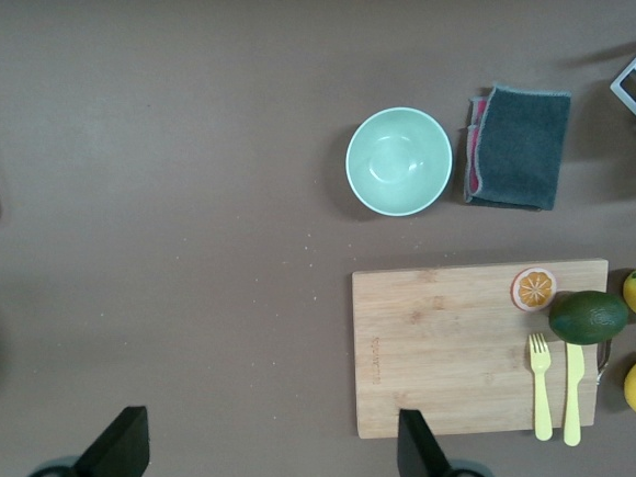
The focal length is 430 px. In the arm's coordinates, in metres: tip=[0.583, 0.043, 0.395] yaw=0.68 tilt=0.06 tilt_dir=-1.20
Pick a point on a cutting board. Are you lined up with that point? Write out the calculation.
Cutting board: pixel (440, 333)
Where the gripper would land: (299, 257)
Gap right in the image ~ 0.184 m
Gap up in the image ~ -0.101 m
Image right, in the arm's axes = (cos(yaw), sin(yaw)) = (cos(0.68), sin(0.68)) = (0.778, 0.629)
Image up, in the arm's axes = (-sin(yaw), cos(yaw)) = (-0.629, 0.778)
Move = gap right * image right + gap up * image up = 0.184 * (0.778, 0.629) + (-0.101) * (-0.629, 0.778) = (0.207, 0.037) m
Goal = tip + move = (0.583, 0.043) + (0.207, 0.037) = (0.790, 0.080) m
Distance to move = sqrt(0.207**2 + 0.037**2) = 0.210 m
Lined up (within 0.02 m)? 0.210 >= 0.02, so no
